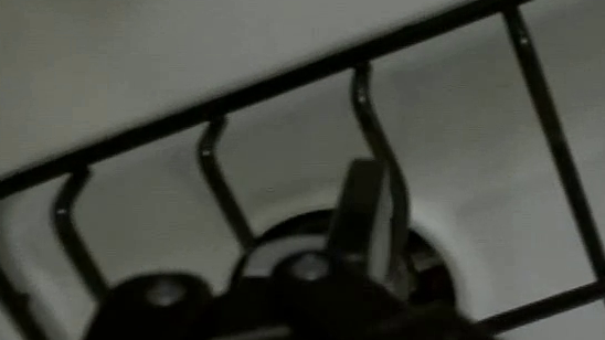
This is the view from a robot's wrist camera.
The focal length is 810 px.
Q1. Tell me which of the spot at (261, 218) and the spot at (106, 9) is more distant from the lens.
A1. The spot at (261, 218)

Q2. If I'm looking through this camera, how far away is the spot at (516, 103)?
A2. Approximately 0.317 m

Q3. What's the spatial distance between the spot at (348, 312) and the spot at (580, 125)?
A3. Approximately 0.242 m

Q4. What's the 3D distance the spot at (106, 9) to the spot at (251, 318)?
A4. Approximately 0.205 m

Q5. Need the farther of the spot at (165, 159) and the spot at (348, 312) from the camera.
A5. The spot at (165, 159)

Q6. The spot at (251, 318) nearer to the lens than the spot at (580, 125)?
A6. Yes

